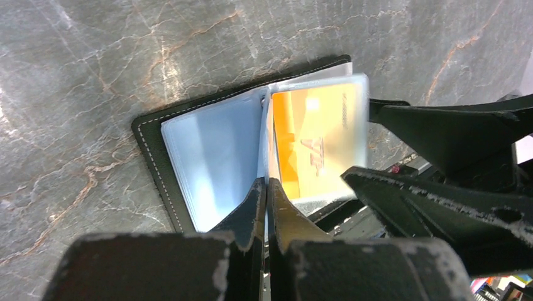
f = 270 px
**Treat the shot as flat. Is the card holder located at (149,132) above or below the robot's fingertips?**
In the shot, the card holder located at (149,132) is above the robot's fingertips.

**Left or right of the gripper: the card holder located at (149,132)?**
Should be left.

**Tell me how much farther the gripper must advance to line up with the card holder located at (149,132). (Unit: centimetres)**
Looks like 1.7 centimetres.

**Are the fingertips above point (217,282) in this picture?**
Yes.

